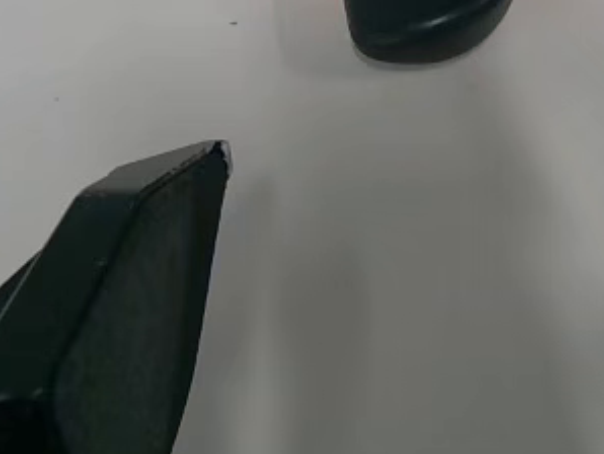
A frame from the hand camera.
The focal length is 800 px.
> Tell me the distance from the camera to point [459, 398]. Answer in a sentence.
The camera is separated from point [459, 398] by 126 mm.
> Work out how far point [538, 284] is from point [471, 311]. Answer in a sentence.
Measured point to point, point [538, 284] and point [471, 311] are 12 mm apart.
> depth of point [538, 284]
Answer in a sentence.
Point [538, 284] has a depth from the camera of 129 mm.
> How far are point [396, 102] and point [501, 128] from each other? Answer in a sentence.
The 3D distance between point [396, 102] and point [501, 128] comes to 19 mm.
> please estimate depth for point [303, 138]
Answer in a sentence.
Point [303, 138] has a depth from the camera of 138 mm.
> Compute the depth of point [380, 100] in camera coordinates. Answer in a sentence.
Along the camera's viewing axis, point [380, 100] is 138 mm out.
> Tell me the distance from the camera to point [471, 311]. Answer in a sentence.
The camera's distance to point [471, 311] comes out to 129 mm.
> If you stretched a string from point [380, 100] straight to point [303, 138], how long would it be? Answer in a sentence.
From point [380, 100] to point [303, 138] it is 15 mm.
